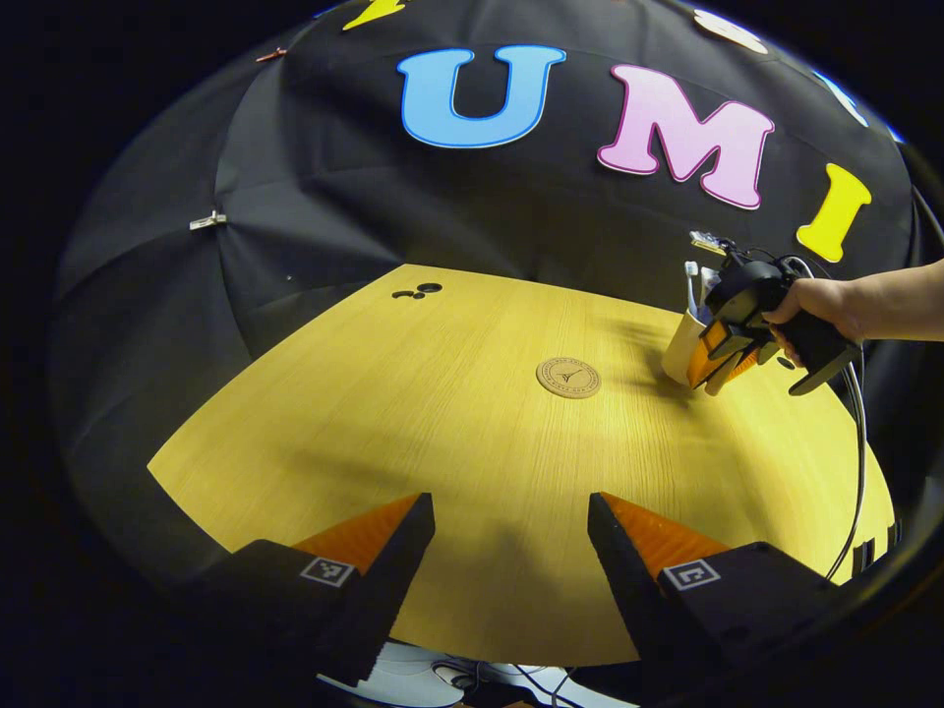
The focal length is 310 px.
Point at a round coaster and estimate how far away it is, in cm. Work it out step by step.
Location: (566, 375)
Endpoints: (537, 377), (599, 377)
Size in pixels = 599 − 537 = 62 px
Physical size ≈ 9.1 cm
Distance from the camera = focal length × physical size / size in pixels = 310 × 9.1 / 62 = 45.5 cm
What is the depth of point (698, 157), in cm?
41.0
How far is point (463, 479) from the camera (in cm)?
27.8
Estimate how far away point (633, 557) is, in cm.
8.8
